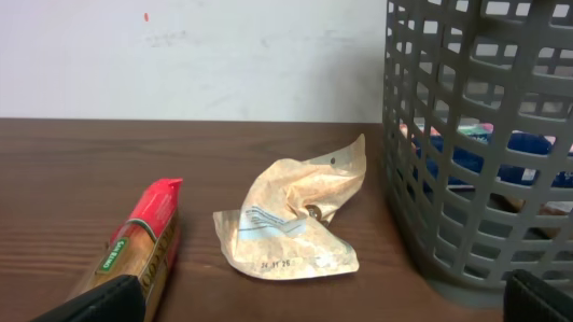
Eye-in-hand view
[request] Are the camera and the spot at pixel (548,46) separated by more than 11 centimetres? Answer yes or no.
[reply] yes
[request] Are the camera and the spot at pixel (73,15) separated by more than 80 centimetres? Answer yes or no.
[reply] no
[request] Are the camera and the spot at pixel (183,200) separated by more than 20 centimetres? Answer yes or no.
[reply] yes
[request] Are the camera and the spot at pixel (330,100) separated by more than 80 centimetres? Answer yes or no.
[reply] no
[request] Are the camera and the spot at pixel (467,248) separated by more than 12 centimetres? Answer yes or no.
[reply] yes
